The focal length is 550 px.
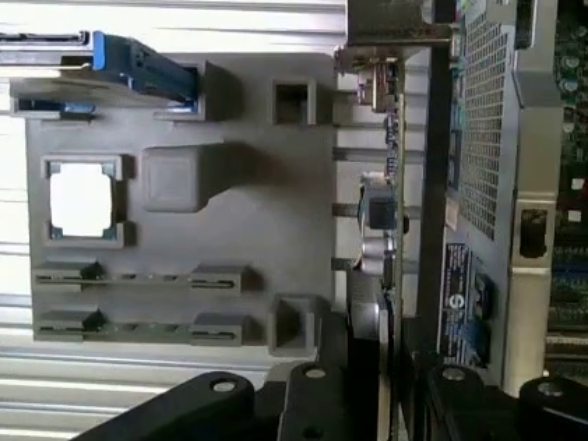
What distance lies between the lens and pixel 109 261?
0.405 meters

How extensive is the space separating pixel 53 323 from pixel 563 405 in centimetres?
36.4

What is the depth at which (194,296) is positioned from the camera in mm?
399

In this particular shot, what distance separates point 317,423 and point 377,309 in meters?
0.056

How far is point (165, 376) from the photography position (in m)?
0.421

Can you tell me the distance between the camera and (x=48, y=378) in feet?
1.425

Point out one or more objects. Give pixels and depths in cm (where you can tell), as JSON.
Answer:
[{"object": "case wall", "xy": [493, 122], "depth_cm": 24.6}, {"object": "gpu", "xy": [391, 219]}]

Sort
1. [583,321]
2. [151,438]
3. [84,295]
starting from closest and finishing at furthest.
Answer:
[151,438], [583,321], [84,295]

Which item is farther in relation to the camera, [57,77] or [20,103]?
[20,103]

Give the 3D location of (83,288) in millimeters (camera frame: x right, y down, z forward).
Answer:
(-144, 46, 389)

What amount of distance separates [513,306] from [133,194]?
0.274 meters

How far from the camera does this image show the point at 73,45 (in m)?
0.232

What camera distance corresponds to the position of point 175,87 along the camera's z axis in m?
0.309

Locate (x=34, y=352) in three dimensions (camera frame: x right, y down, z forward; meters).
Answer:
(-0.196, 0.099, 0.434)

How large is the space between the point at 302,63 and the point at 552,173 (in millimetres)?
211

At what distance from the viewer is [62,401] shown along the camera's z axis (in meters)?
0.435

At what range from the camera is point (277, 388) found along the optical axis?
0.370ft

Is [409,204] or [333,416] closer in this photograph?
[333,416]
